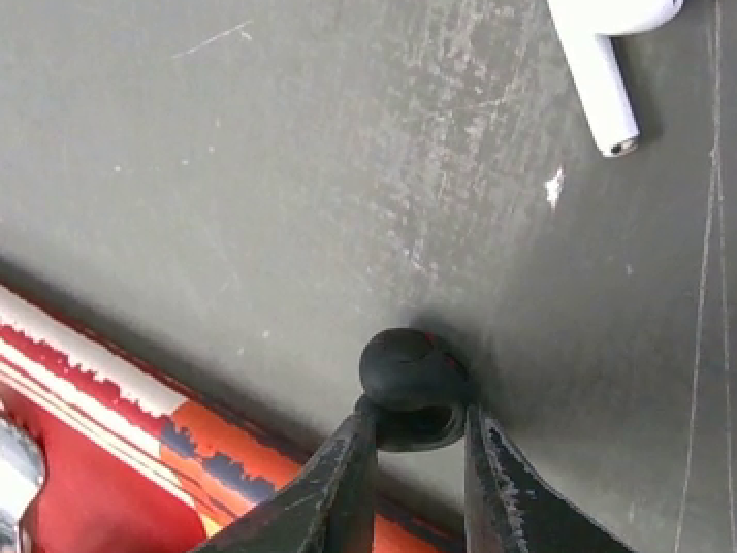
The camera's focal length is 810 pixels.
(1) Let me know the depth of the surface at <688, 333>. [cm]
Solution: It's 11.9 cm away.
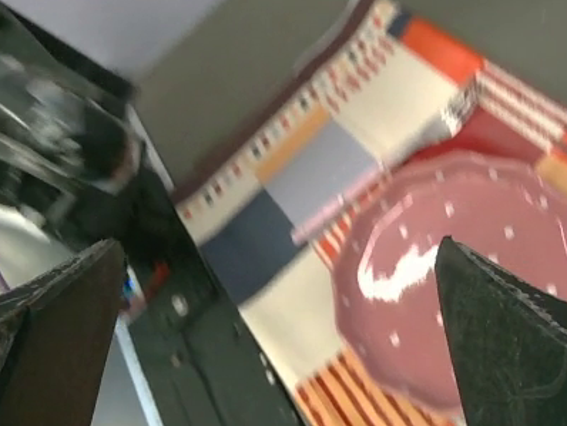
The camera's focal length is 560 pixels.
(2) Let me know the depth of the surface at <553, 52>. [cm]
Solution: It's 46.2 cm away.
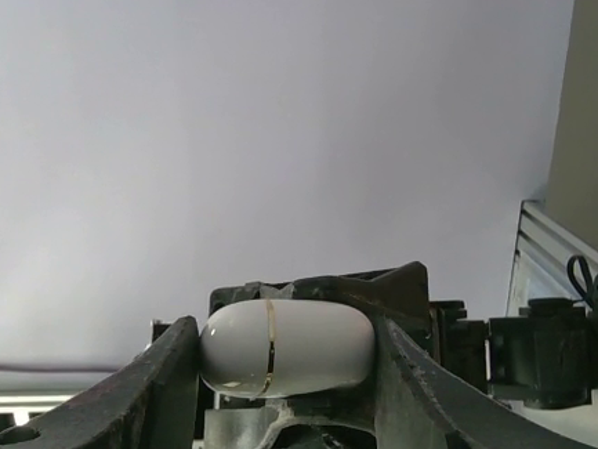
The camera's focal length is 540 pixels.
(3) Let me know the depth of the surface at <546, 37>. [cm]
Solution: It's 66.3 cm away.
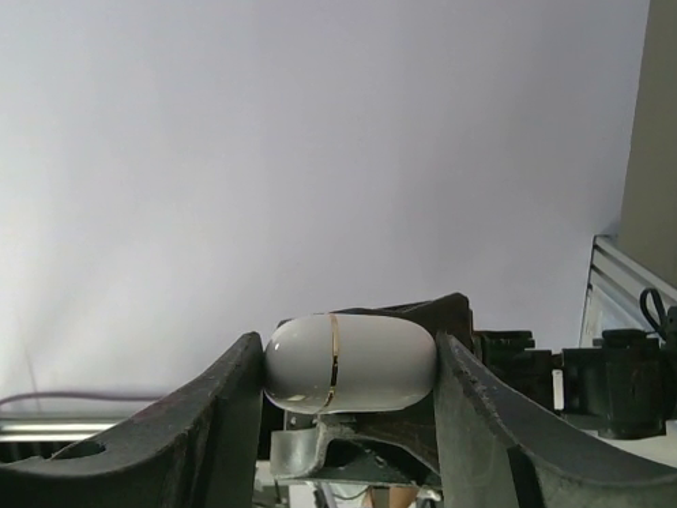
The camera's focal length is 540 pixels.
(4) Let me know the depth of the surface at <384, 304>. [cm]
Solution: It's 76.7 cm away.
